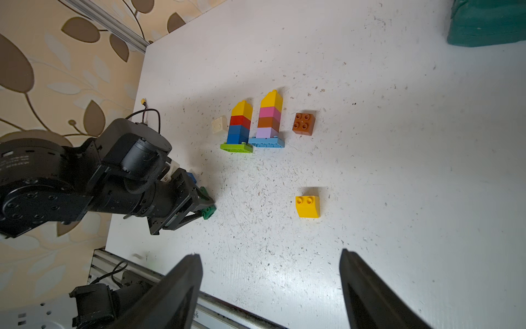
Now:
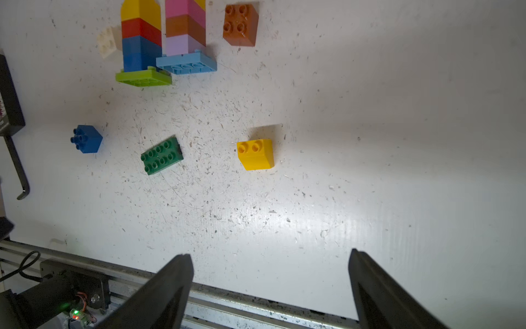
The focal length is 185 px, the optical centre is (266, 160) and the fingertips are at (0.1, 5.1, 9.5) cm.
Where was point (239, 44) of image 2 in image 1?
[301, 133]
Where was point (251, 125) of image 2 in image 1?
[305, 185]
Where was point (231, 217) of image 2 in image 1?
[283, 253]
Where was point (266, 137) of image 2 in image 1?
[315, 195]
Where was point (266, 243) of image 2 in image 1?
[309, 281]
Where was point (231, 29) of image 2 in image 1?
[298, 126]
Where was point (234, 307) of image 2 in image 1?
out of view
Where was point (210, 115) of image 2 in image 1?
[276, 175]
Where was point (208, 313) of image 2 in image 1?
out of view
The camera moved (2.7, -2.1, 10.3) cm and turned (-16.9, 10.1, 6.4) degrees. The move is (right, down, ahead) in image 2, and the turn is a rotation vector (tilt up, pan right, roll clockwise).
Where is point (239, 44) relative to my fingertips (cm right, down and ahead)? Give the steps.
Match in image 1: (301, 133)
Lens distortion: small, but non-square pixels can throw off triangulation
Estimated depth: about 21.7 cm
Right of the camera: about -3.2 cm
Down from the camera: about -12.8 cm
From the fingertips = (right, down, depth) - fingertips = (-3.2, -12.8, 21.7) - (0.1, 5.1, 9.5) = (-3.3, -17.9, 12.2) cm
Would the fingertips close on that exact spot? no
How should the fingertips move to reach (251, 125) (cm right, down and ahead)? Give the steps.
Match in image 1: (305, 185)
Lens distortion: small
Without the rotation = (305, 185) rotated by (16.9, -10.1, -6.4) degrees = (271, 127)
Shift in x = 271 - 251 = 20 px
Pixels from centre = 271 - 266 = 5 px
Depth = (focal length * move right - pixels from centre * move ahead) / shift = (185 * 2.7 - 5 * 10.3) / 20 = (499.5 - 51.5) / 20 = 448 / 20 = 22.4 cm
Right of the camera: about -1.8 cm
Down from the camera: about -4.0 cm
From the fingertips = (right, down, depth) - fingertips = (-1.8, -4.0, 22.4) - (0.1, 5.1, 9.5) = (-1.9, -9.1, 12.9) cm
Would the fingertips close on that exact spot? no
